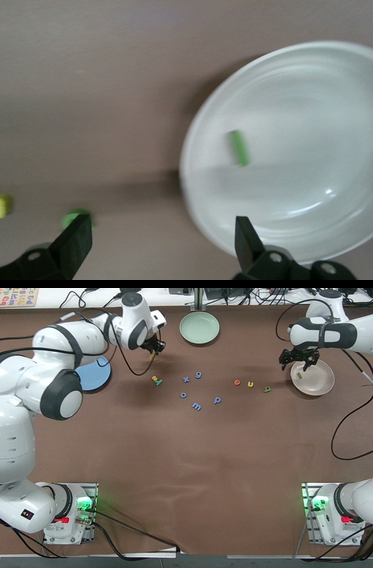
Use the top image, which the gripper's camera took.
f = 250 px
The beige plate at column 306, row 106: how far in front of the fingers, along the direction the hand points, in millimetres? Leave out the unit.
48

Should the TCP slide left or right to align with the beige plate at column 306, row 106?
right

